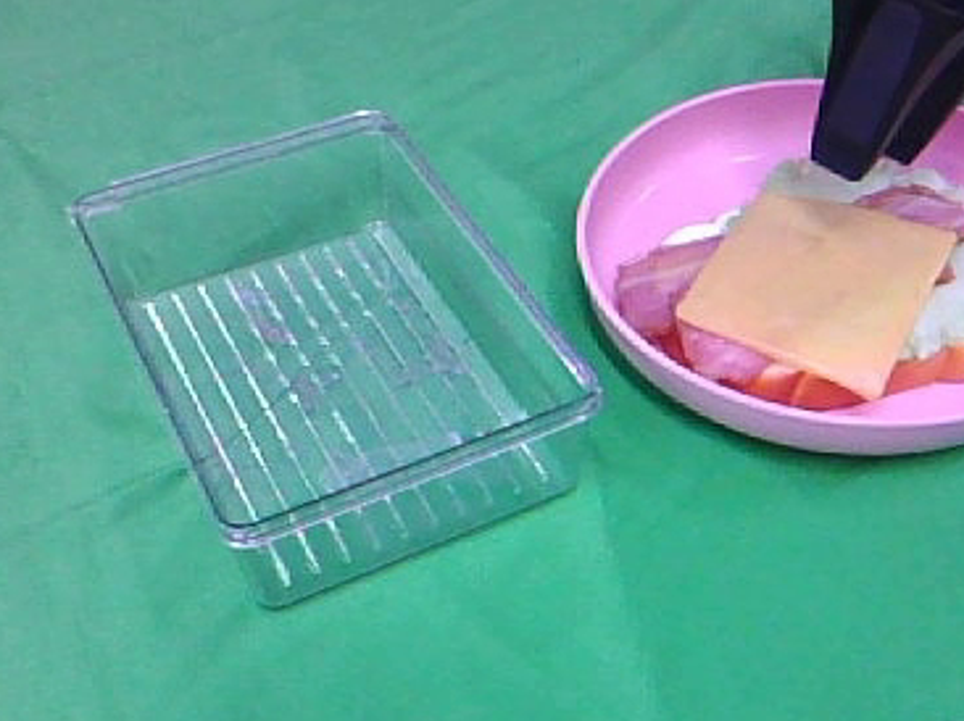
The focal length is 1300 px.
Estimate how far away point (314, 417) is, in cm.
49.2
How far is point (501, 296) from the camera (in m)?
0.48
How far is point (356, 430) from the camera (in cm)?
48.8
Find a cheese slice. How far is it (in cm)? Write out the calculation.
Position in the image: (817, 285)
Endpoints: (724, 237), (916, 318)
Apparent size = √((916 − 724)² + (318 − 237)²) = 208 px
Actual size ≈ 8.0 cm
Distance = focal length × actual size / apparent size = 1300 × 8.0 / 208 = 50.0 cm
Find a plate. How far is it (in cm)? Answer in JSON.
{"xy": [701, 159], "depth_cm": 57.4}
